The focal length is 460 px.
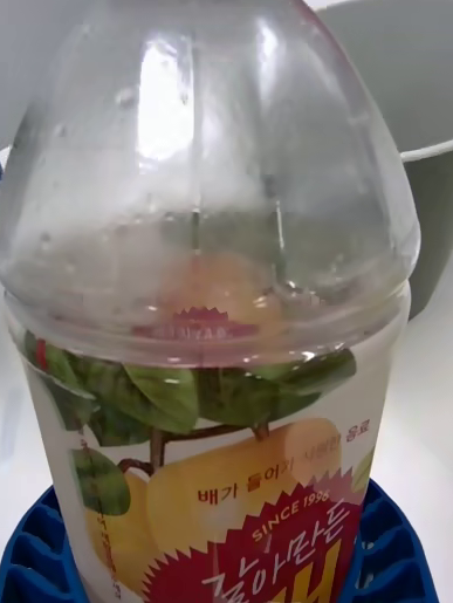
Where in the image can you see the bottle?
(207, 301)

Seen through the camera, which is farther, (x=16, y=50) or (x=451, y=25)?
(x=16, y=50)

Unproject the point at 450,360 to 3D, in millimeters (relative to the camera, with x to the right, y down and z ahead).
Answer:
(206, 54, 427)

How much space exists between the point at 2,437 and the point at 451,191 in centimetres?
44.6

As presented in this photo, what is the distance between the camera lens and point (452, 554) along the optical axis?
1.096ft

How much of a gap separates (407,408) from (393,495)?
79 mm

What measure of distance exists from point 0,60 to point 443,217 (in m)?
0.827

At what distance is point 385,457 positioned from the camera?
0.384m

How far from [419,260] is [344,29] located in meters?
0.201

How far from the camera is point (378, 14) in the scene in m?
0.377

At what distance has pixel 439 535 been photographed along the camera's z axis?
34.3 centimetres

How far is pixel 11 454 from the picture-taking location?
1.425 ft

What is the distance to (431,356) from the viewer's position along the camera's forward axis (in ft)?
1.416

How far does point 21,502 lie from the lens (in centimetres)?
40.3

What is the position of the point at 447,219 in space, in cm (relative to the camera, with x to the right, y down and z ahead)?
(14.9, -5.5, 31.7)

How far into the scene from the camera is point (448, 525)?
346 millimetres
